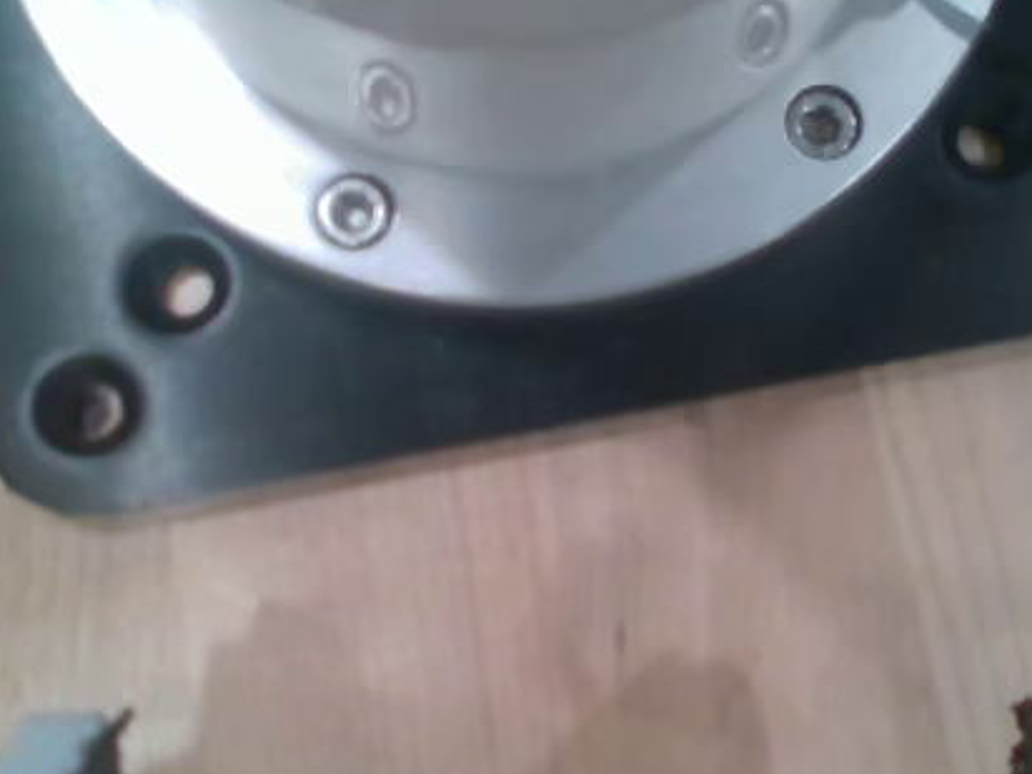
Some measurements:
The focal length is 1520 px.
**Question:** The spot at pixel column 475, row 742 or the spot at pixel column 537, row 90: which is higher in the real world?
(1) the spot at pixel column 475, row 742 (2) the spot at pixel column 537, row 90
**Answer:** (2) the spot at pixel column 537, row 90

